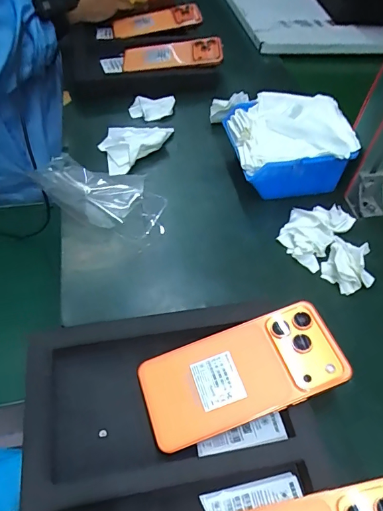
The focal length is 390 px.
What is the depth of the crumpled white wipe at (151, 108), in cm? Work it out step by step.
Edge pixels: (128, 109), (173, 108)
Physical size parallel to the image plane: about 6.9 cm
Size in pixels = sqrt((173 - 128)^2 + (109 - 108)^2) = 45 px
Depth = focal length * physical size / size in pixels = 390 * 6.9 / 45 = 59.8 cm
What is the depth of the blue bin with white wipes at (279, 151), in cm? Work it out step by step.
Edge pixels: (231, 144), (360, 144)
Physical size parallel to the image plane: about 16.4 cm
Size in pixels = 360 - 231 = 129 px
Depth = focal length * physical size / size in pixels = 390 * 16.4 / 129 = 49.6 cm
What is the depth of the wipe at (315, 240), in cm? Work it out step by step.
Edge pixels: (338, 206), (296, 260)
Physical size parallel to the image plane: about 8.0 cm
Size in pixels = sqrt((338 - 296)^2 + (260 - 206)^2) = 68 px
Depth = focal length * physical size / size in pixels = 390 * 8.0 / 68 = 45.9 cm
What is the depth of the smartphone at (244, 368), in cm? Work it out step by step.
Edge pixels: (148, 414), (336, 340)
Physical size parallel to the image plane: about 16.7 cm
Size in pixels = sqrt((336 - 148)^2 + (414 - 340)^2) = 202 px
Depth = focal length * physical size / size in pixels = 390 * 16.7 / 202 = 32.2 cm
